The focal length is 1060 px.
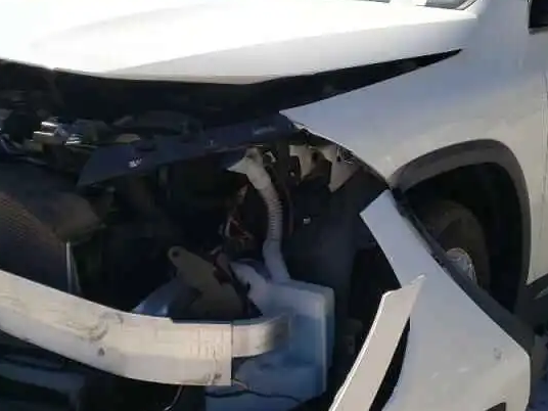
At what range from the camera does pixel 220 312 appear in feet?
8.19

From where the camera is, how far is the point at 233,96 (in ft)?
8.57

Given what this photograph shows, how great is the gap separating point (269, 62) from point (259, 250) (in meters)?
0.50

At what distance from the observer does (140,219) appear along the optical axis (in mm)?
2627

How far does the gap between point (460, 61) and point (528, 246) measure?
685 mm

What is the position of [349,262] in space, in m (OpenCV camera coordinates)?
(0.18, 0.14, 2.58)

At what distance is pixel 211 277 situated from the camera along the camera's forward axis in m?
2.50

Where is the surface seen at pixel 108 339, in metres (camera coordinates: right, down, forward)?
(-0.39, 0.32, 2.50)

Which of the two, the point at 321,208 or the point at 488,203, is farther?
the point at 488,203

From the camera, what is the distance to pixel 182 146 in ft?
7.97

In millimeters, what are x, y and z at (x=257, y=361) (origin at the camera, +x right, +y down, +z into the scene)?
(-42, 380, 2585)

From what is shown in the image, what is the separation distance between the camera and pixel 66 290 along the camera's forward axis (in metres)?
2.62

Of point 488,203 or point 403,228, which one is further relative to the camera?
point 488,203

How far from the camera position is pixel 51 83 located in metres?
2.83

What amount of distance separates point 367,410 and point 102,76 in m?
0.96

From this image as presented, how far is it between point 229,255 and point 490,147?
34.5 inches

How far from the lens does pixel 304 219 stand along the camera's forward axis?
105 inches

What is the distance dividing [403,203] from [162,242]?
0.61 meters

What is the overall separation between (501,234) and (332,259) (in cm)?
93

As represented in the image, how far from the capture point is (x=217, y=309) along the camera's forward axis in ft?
8.19
